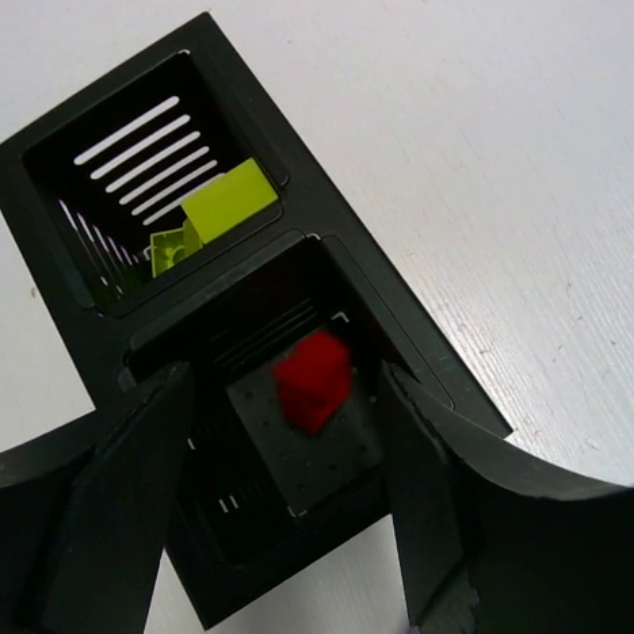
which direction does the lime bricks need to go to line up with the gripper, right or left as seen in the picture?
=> right
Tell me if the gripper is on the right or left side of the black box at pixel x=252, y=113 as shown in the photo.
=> right
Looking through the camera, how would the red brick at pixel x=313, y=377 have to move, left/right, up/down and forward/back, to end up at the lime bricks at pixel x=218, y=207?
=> 3.5 cm left, 6.8 cm up, 6.8 cm back
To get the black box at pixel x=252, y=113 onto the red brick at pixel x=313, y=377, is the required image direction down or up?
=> down
